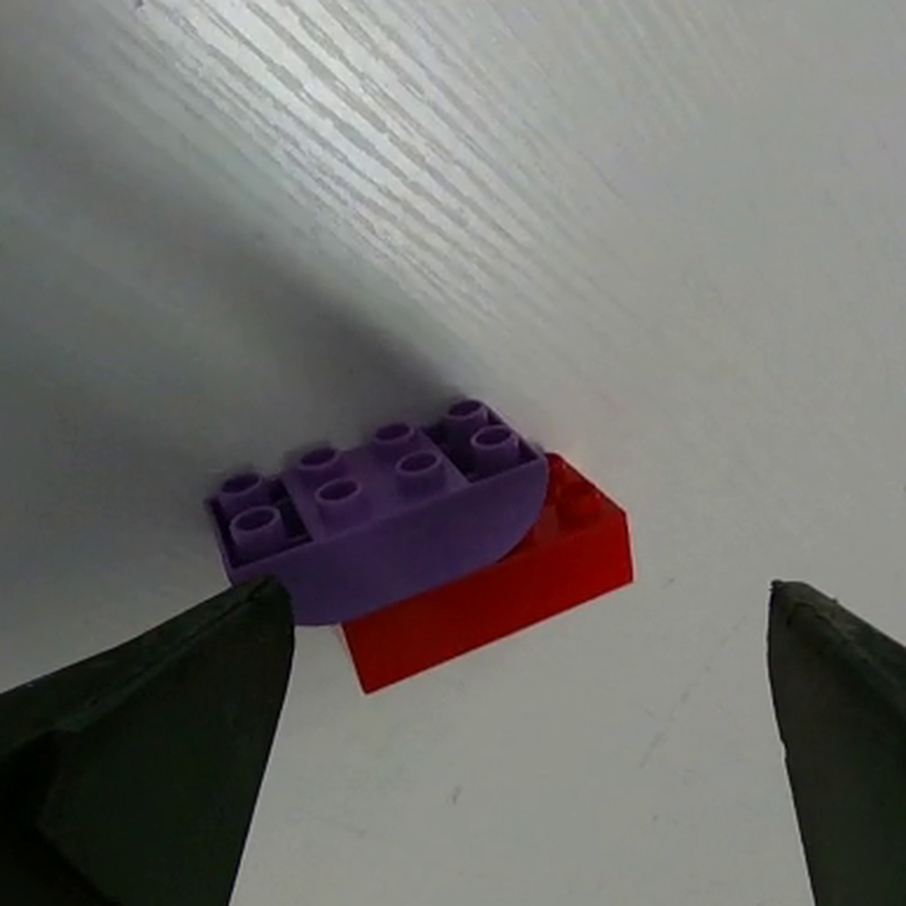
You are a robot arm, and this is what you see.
Which side of the image would the red lego at <573, 559> move toward on its way to the purple rounded brick at <258, 533>, the left or the right?
left
Seen in the photo, is the red lego at <573, 559> positioned left or right of the joined purple brick at <360, 528>?
right
